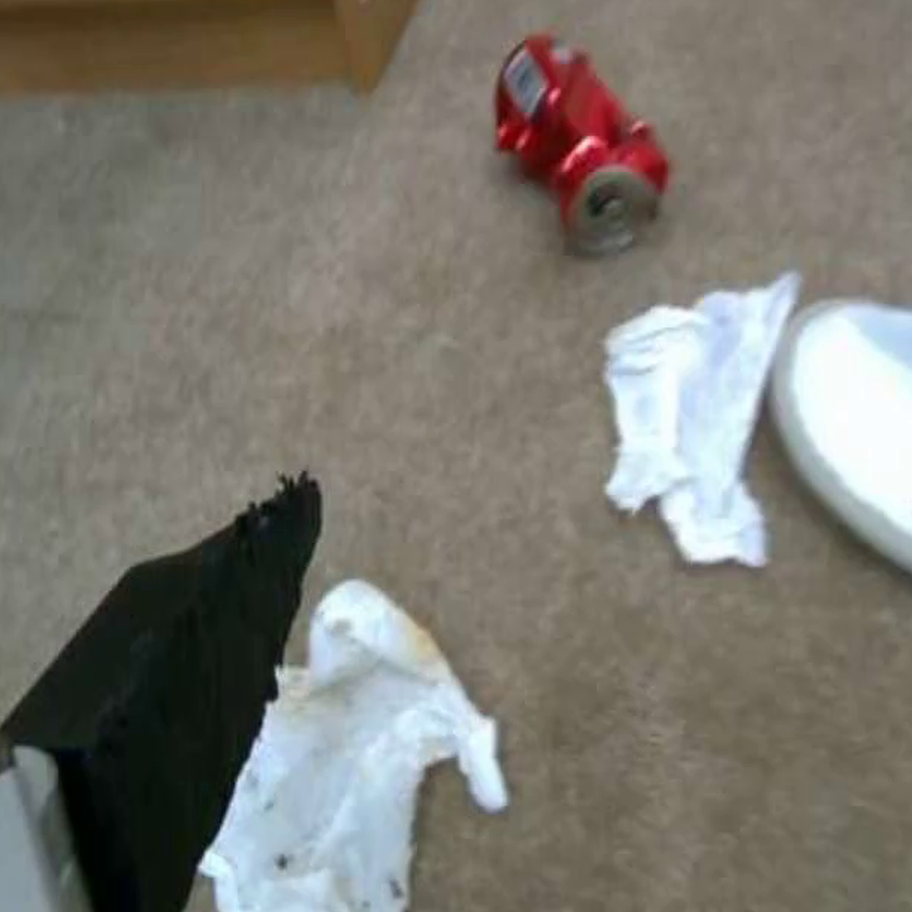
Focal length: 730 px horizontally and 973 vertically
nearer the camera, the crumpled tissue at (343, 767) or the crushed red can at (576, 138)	crumpled tissue
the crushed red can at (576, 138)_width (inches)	3
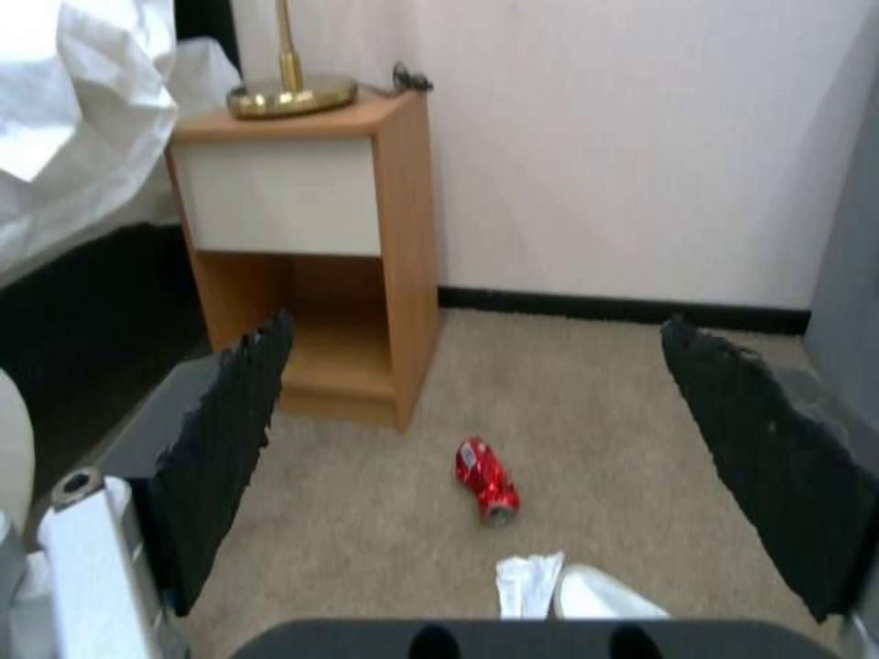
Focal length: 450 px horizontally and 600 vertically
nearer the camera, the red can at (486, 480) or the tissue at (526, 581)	tissue
